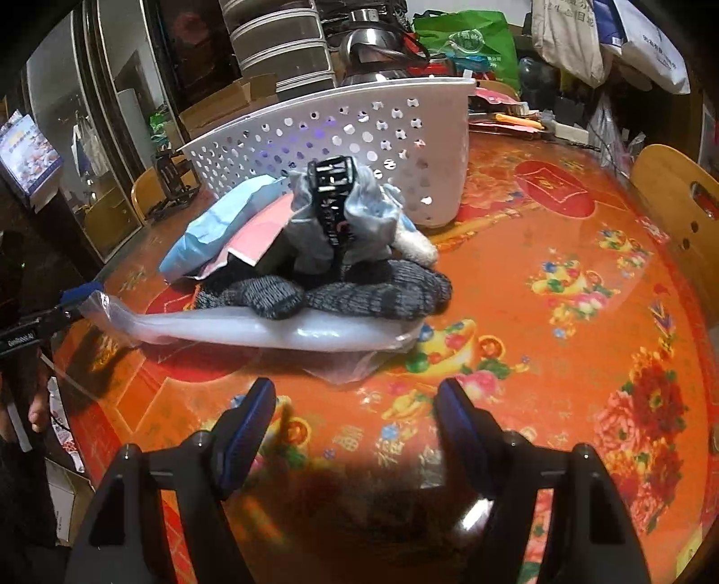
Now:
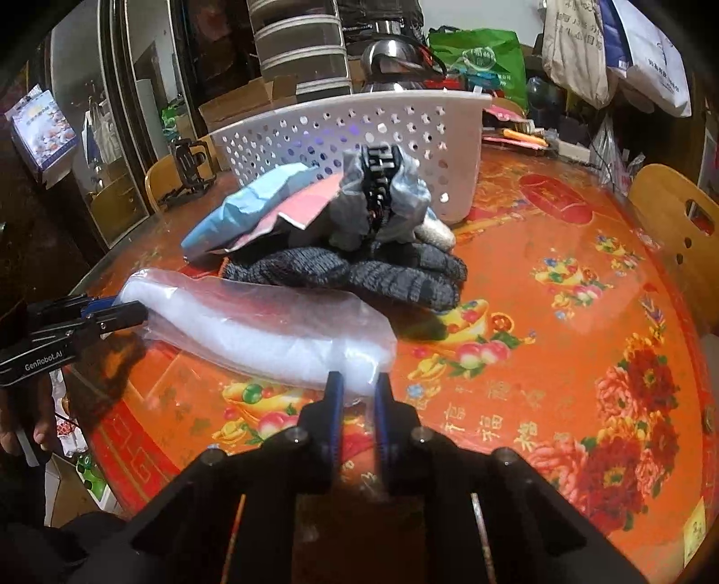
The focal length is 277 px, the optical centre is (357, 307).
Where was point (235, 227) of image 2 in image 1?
[200, 255]
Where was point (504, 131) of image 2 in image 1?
[497, 116]
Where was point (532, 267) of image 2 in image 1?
[529, 275]
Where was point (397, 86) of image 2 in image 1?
[378, 76]
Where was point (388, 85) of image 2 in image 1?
[369, 76]
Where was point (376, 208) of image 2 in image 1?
[337, 230]
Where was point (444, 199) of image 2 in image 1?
[427, 201]
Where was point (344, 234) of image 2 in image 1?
[306, 259]
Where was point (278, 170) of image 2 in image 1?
[243, 187]
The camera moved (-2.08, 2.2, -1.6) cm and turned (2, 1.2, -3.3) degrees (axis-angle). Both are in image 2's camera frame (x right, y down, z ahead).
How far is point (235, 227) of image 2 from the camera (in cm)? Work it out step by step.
Match in image 1: (200, 255)
Lens distortion: too large to triangulate
Depth ≈ 17.5 cm
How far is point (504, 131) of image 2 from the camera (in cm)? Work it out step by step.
Match in image 1: (497, 116)
Lens distortion: too large to triangulate
Depth ≈ 41.8 cm
